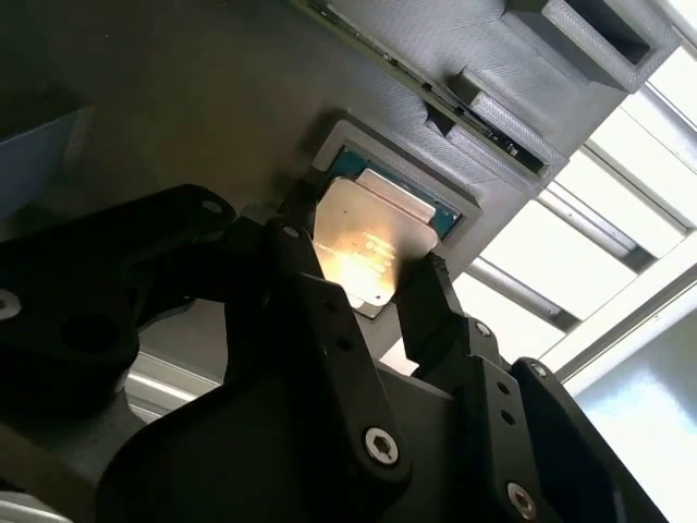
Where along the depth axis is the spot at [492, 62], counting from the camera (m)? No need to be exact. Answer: ~0.13 meters
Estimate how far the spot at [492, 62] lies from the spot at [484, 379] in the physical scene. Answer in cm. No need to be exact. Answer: ~9 centimeters
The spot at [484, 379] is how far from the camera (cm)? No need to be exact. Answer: ~9 centimeters
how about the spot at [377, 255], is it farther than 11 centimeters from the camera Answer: yes
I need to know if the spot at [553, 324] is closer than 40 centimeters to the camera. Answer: yes
